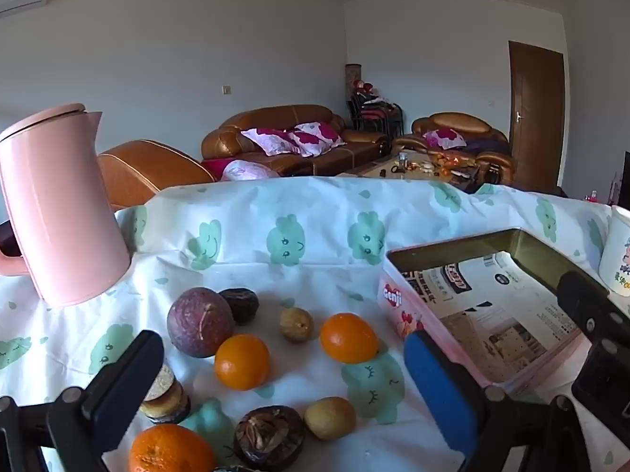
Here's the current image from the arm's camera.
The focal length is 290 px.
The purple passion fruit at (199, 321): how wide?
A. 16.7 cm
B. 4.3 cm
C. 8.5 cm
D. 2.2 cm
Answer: B
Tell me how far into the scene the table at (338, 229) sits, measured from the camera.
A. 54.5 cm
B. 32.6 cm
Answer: B
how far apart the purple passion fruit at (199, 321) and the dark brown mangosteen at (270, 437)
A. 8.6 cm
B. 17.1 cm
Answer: A
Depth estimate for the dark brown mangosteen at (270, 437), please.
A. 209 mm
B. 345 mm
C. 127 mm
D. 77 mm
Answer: C
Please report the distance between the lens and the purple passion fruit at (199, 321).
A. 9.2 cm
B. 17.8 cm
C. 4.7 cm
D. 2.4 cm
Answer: B
